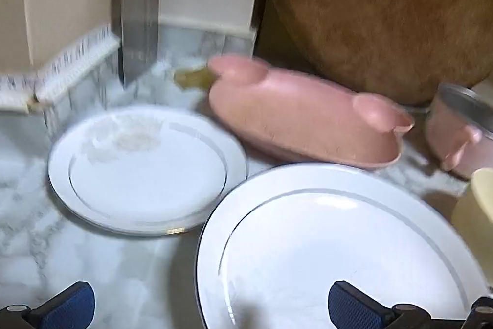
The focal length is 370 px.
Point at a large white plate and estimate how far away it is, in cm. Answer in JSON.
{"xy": [338, 262], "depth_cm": 23.9}
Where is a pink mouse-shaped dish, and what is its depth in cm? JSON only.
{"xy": [308, 125], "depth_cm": 38.5}
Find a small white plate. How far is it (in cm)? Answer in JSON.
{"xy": [148, 170], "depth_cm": 30.3}
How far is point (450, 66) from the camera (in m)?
0.419
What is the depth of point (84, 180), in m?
0.279
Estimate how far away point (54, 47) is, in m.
0.275
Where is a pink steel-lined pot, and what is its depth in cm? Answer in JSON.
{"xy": [475, 140], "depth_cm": 29.2}
